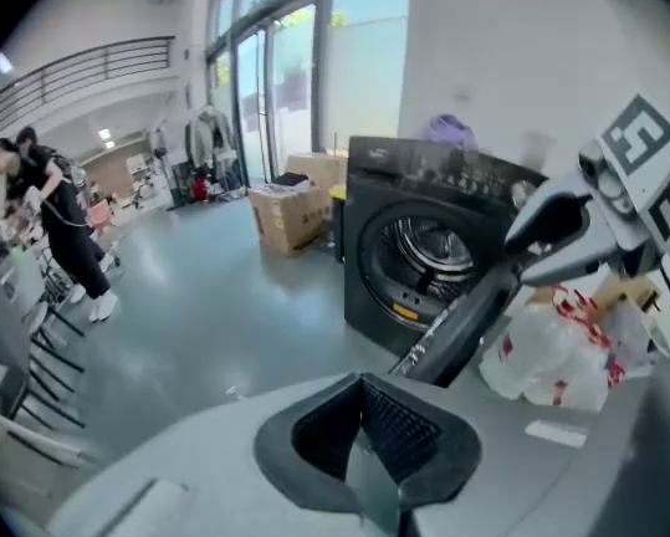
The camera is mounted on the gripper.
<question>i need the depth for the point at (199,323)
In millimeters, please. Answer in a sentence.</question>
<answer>I'd estimate 973 millimeters.</answer>
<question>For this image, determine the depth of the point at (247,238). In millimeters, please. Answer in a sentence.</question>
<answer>I'd say 1765 millimeters.</answer>
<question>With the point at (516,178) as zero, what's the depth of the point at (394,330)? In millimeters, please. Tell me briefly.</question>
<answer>Roughly 477 millimeters farther from the camera.</answer>
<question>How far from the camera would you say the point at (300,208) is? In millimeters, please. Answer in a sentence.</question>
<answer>It's about 1365 millimeters away.</answer>
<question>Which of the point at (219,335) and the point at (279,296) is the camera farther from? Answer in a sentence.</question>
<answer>The point at (279,296), it's more distant.</answer>
